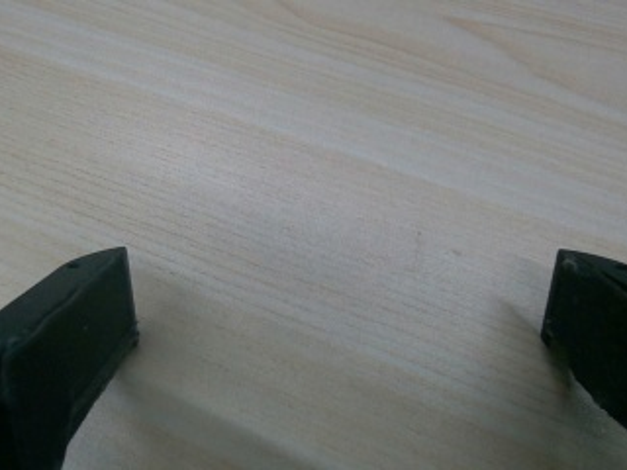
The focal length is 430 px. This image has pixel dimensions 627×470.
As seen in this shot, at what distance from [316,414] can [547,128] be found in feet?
0.347

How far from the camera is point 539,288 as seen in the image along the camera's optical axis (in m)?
0.106

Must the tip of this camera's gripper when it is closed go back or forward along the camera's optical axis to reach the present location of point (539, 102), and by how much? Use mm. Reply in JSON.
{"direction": "forward", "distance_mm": 21}

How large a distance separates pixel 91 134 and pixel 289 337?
0.275 feet

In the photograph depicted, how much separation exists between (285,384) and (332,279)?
0.089 feet

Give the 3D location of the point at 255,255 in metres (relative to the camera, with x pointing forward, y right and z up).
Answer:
(0.107, -0.015, -0.005)

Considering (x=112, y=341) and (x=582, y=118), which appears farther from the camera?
(x=582, y=118)

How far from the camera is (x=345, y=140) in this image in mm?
124

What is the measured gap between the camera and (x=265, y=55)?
5.48 inches

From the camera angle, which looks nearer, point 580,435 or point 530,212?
point 580,435

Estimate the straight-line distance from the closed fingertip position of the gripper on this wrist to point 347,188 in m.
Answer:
0.020

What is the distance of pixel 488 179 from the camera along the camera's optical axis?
0.393ft

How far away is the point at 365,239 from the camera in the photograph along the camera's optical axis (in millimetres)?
110

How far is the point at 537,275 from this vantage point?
4.24 inches

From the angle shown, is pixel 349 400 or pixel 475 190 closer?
pixel 349 400

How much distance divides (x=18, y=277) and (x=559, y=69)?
170 millimetres

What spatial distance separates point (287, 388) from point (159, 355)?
0.030 m

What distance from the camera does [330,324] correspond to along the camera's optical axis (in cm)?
10.0

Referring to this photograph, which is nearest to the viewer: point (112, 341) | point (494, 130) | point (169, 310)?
point (112, 341)

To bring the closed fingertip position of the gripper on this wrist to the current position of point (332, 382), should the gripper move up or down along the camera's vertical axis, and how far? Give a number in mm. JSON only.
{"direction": "down", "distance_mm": 26}

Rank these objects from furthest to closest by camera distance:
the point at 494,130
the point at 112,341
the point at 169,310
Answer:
the point at 494,130 → the point at 169,310 → the point at 112,341

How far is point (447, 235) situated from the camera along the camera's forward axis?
0.366ft

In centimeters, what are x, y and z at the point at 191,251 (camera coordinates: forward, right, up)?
(10.7, -3.1, -0.4)

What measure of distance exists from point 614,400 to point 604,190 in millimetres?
68

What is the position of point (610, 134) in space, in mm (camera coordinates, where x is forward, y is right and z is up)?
(128, 88, 30)

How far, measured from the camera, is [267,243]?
109 mm

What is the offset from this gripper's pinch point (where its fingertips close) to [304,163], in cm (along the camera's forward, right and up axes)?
(0.8, -0.8, 2.7)
